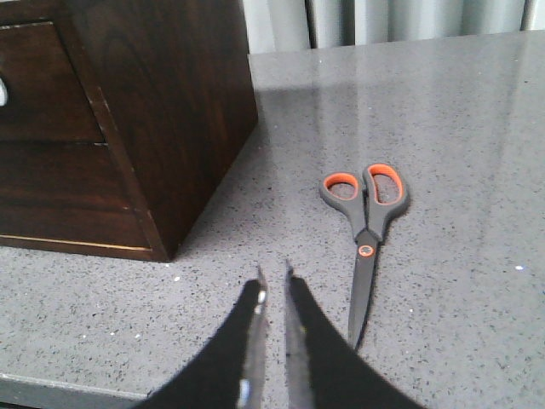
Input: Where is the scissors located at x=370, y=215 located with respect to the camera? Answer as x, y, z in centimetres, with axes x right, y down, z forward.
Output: 7.9, 1.6, 35.2
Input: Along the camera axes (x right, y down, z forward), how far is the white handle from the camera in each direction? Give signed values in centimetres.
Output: -17.5, -7.1, 27.0
